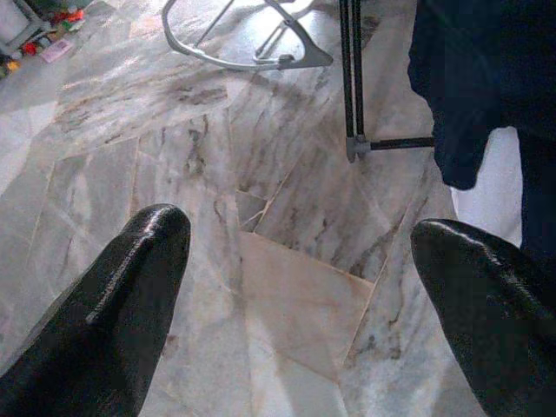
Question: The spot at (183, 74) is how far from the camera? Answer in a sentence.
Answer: It's roughly 1139 millimetres from the lens.

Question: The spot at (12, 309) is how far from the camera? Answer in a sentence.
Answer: It's roughly 842 millimetres from the lens.

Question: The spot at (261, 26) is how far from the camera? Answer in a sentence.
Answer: It's roughly 1169 millimetres from the lens.

